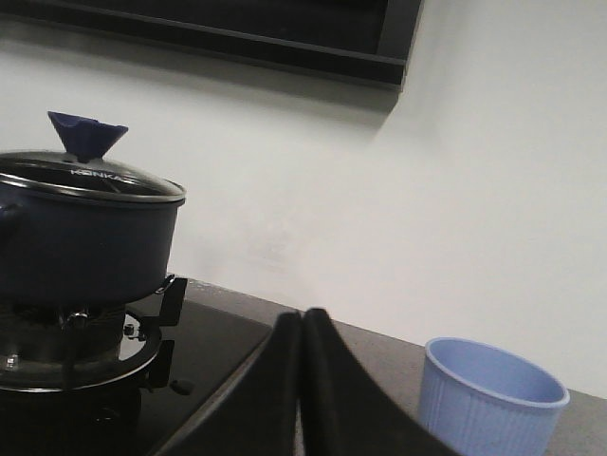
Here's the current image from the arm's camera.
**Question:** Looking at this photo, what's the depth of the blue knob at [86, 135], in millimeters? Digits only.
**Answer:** 375

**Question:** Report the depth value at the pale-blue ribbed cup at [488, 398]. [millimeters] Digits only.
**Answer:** 247

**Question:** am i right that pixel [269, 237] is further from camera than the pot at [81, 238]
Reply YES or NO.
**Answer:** YES

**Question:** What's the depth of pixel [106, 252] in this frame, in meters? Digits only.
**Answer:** 0.34

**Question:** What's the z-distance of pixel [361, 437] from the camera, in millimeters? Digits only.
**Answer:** 63

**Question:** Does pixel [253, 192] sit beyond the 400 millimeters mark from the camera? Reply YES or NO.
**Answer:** YES

